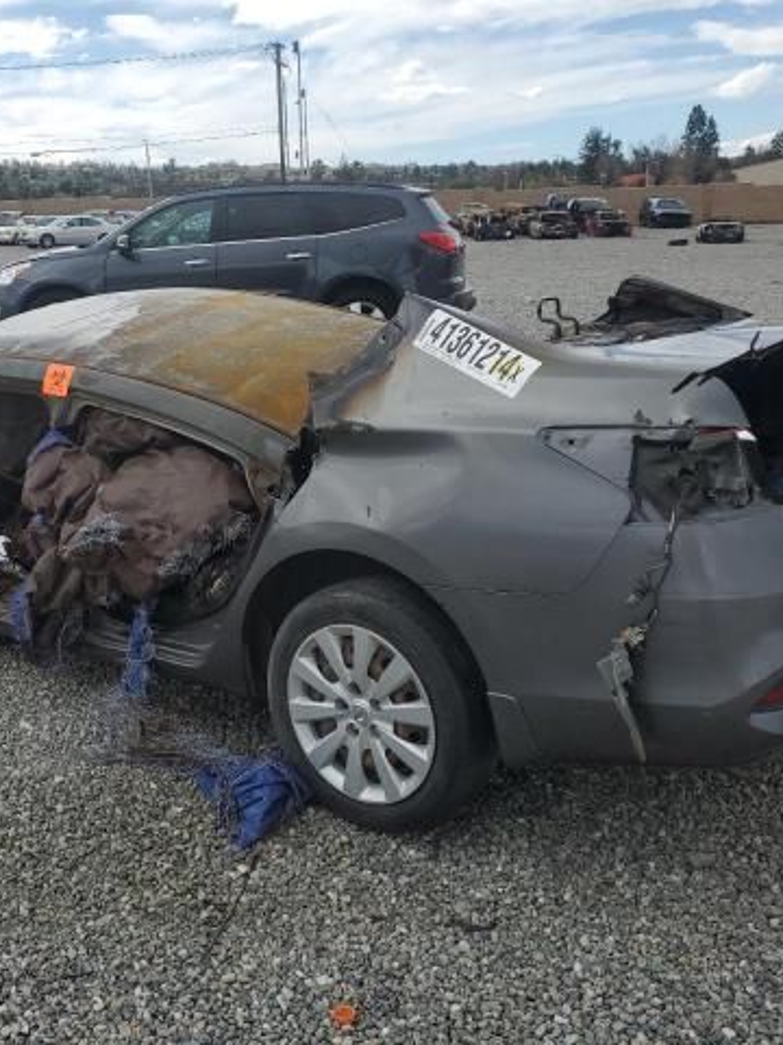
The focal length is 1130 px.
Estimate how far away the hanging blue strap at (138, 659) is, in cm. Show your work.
Endpoints: (144, 606), (130, 700)
True size ≈ 30.4 cm
Apparent size = √((144 − 130)² + (700 − 606)²) = 95 px
Distance = focal length × true size / apparent size = 1130 × 30.4 / 95 = 361.6 cm
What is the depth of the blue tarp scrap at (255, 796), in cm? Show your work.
Endpoints: (203, 761), (253, 847)
True size ≈ 28.5 cm
Apparent size = √((253 − 203)² + (847 − 761)²) = 99 px
Distance = focal length × true size / apparent size = 1130 × 28.5 / 99 = 325.3 cm
